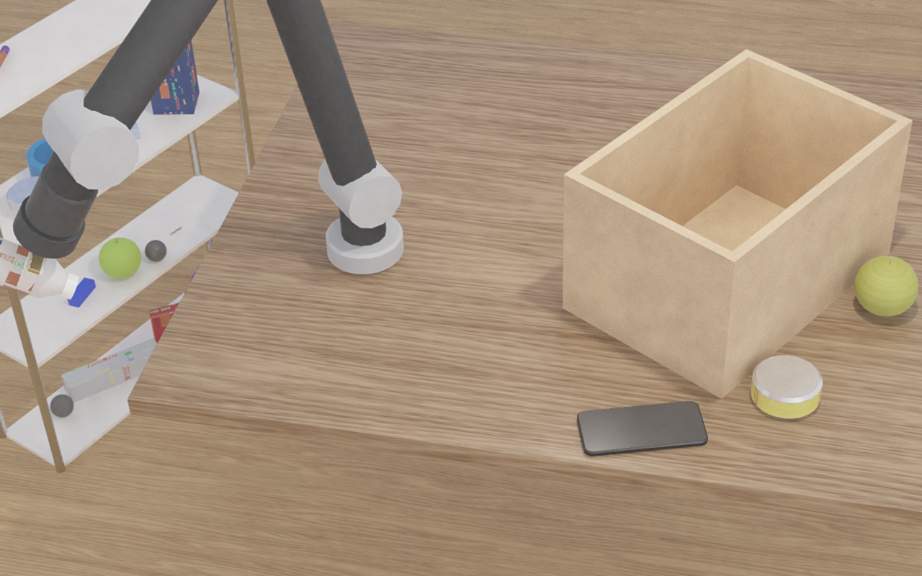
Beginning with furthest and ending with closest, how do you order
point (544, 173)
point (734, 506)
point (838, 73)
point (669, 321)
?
point (734, 506) > point (838, 73) > point (544, 173) > point (669, 321)

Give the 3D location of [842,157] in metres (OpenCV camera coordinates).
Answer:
(0.510, -0.175, 2.226)

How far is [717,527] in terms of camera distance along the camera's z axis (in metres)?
2.806

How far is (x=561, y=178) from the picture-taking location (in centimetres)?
242.5

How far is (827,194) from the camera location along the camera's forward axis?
6.669 ft

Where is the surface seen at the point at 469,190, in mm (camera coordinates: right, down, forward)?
(12, -141, 2411)

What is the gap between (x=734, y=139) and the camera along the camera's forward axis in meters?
2.328

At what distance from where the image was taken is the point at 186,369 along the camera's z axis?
7.013ft

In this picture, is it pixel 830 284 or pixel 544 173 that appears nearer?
pixel 830 284

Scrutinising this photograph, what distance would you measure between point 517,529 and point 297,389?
824mm

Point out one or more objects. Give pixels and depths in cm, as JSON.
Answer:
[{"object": "bottle", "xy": [45, 284], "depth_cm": 200.5}, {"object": "phone", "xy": [642, 428], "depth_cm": 201.9}]

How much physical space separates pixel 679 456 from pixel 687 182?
1.487ft

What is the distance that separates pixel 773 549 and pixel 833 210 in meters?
0.878

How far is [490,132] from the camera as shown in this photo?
2.519m

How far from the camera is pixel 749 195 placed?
237.5cm

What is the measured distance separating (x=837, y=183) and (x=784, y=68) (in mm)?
254

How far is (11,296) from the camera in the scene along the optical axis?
2684 mm

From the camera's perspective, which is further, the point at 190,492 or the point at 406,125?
the point at 190,492
